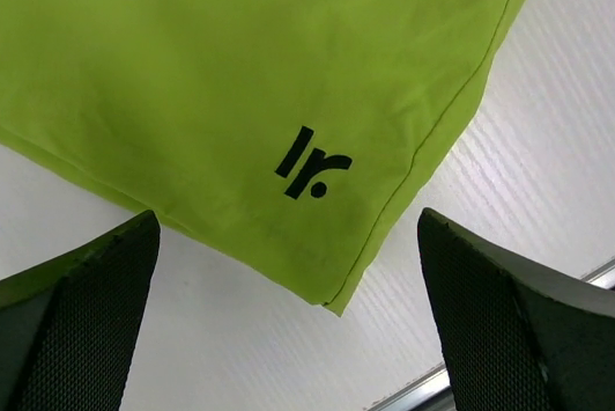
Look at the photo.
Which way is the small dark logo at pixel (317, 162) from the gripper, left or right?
Right.
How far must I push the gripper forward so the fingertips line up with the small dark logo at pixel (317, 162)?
About 0.044 meters.
